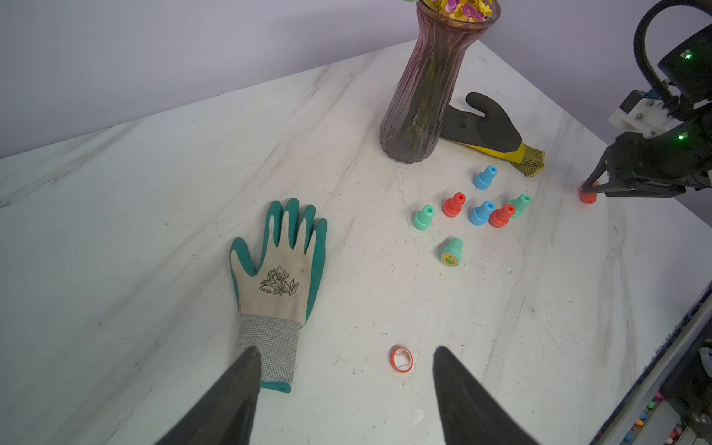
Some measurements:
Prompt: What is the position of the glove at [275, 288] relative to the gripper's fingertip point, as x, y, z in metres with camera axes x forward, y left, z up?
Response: 0.229, 0.097, -0.033

